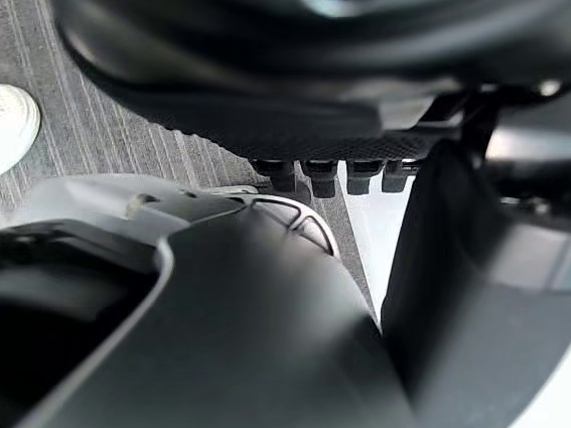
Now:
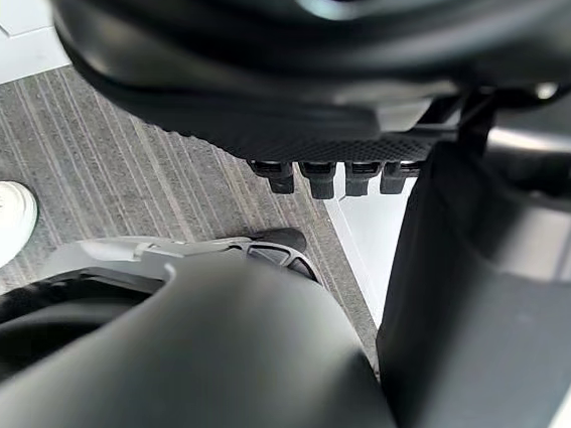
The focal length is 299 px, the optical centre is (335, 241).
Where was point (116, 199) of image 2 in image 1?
[120, 123]
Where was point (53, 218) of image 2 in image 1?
[54, 132]
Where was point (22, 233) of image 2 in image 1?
[22, 143]
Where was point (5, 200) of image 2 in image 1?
[9, 106]
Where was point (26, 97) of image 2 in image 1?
[42, 3]
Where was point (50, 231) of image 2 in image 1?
[50, 146]
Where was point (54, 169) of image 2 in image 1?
[61, 82]
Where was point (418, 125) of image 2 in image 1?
on the gripper
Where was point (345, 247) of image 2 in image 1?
[350, 207]
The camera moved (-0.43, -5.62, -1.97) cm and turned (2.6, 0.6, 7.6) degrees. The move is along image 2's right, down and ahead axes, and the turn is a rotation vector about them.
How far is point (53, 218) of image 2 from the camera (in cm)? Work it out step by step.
In image 1: (54, 132)
Lens distortion: small
With the camera's turn undone = (54, 132) rotated by (-2.6, -0.6, -7.6) degrees = (41, 184)
Parallax in y = 184 - 218 = -34 px
Pixels from centre = 184 - 241 = -57 px
Depth = (focal length * move down - pixels from centre * move ahead) / parallax = (299 * (-5.62) - (-57) * (-1.97)) / (-34) = (-1680.38 - 112.29) / (-34) = -1792.67 / (-34) = 52.7 cm
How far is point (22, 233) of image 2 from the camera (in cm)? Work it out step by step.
In image 1: (22, 143)
Lens distortion: too large to triangulate
Estimated depth ≈ 49.9 cm
